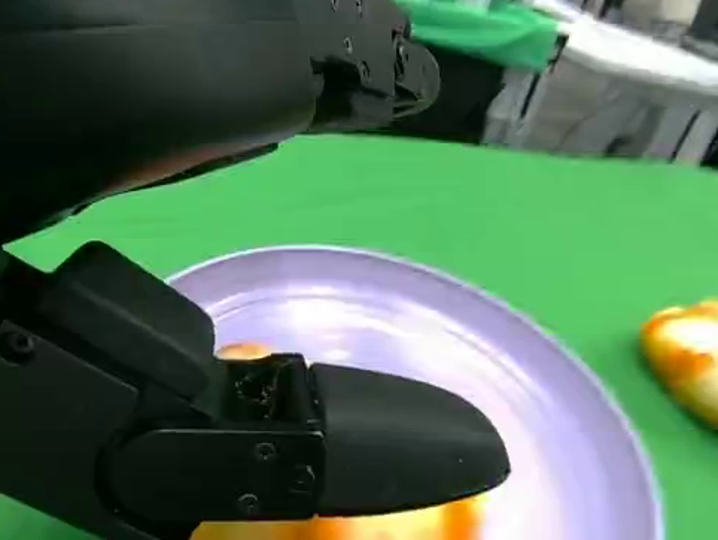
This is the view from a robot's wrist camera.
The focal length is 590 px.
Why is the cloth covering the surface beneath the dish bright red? The surface beneath the dish is in fact green, not red.
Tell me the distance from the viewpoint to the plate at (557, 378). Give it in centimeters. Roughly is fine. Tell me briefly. Maybe 25 centimetres.
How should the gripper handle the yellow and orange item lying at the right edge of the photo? It should close around the item gently from both sides and lift it slowly, so as not to crush or drop it.
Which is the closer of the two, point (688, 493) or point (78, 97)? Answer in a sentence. I'd say point (78, 97).
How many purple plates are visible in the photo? There is one purple plate visible.
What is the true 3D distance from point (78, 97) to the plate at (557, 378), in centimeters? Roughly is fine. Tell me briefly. Straight line: 23 centimetres.
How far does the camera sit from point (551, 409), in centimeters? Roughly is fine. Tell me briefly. Depth: 24 centimetres.
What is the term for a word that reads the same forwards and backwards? A palindrome.
